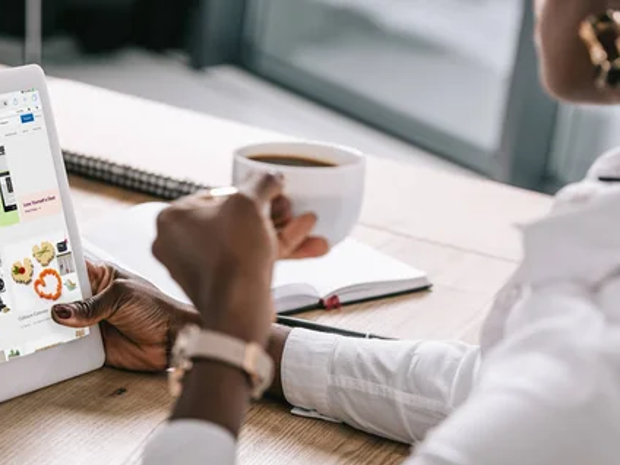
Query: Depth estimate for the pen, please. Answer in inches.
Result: 48.2
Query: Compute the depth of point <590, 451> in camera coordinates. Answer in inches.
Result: 34.5
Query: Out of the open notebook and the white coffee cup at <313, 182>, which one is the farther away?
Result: open notebook
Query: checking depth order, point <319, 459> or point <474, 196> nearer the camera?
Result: point <319, 459>
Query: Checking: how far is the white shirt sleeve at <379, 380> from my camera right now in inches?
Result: 45.3
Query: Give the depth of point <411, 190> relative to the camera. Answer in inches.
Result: 59.8
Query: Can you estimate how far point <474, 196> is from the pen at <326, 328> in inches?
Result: 13.2
